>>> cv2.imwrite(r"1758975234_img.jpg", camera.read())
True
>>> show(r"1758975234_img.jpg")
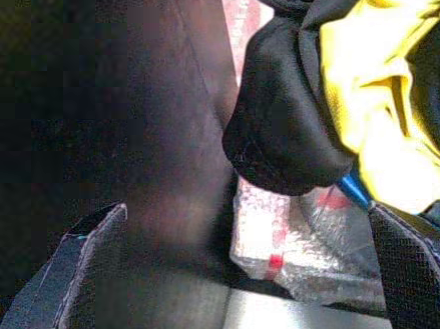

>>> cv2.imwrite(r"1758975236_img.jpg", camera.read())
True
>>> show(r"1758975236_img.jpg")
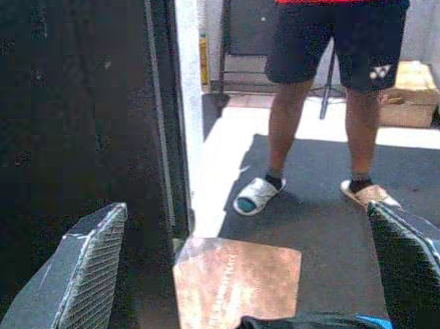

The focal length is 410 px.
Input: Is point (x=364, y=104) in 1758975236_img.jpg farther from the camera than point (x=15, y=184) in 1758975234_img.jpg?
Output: yes
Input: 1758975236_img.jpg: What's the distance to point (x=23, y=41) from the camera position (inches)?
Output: 7.6 in
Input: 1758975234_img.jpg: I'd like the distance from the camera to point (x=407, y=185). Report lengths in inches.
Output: 6.9 in
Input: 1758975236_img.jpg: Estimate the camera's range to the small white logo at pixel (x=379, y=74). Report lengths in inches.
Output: 47.8 in
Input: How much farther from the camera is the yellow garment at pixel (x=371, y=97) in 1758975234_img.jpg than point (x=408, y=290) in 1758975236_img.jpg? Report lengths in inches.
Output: 3.2 in
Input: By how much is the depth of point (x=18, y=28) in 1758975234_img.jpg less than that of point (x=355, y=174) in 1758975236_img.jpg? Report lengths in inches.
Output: 53.0 in
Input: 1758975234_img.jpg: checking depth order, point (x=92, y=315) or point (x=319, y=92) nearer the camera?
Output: point (x=92, y=315)
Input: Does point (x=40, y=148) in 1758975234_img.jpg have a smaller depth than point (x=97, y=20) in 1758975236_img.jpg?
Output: yes
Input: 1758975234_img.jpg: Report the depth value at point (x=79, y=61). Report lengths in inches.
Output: 7.1 in
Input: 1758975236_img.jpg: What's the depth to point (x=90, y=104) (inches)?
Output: 10.1 in
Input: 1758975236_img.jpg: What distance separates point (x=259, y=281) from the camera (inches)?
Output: 46.5 in
